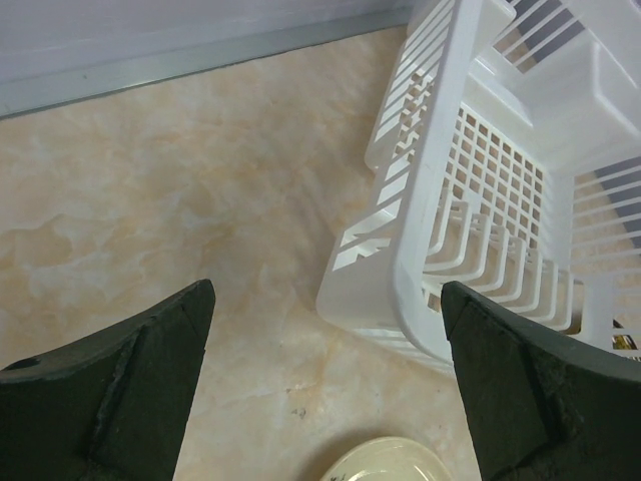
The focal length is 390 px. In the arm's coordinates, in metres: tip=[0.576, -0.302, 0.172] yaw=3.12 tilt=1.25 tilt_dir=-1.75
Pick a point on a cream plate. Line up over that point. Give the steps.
Cream plate: at (386, 458)
Where the gripper would land: (240, 331)
Gap right in the image ≈ 0.118 m
Gap up in the image ≈ -0.087 m
Image right, in the arm's axes = (cos(yaw), sin(yaw)) = (cos(3.12), sin(3.12)) = (-1.000, 0.022)
Image up, in the arm's axes = (-sin(yaw), cos(yaw)) = (-0.022, -1.000)
Move = gap right * image right + gap up * image up = 0.118 * (-1.000, 0.022) + (-0.087) * (-0.022, -1.000) = (-0.116, 0.090) m
New position = tip + move = (0.576, -0.302) + (-0.116, 0.090) = (0.460, -0.212) m
Distance to move = sqrt((-0.116)^2 + 0.090^2) = 0.147 m
Already lined up (within 0.02 m)? 0.147 >= 0.02, so no
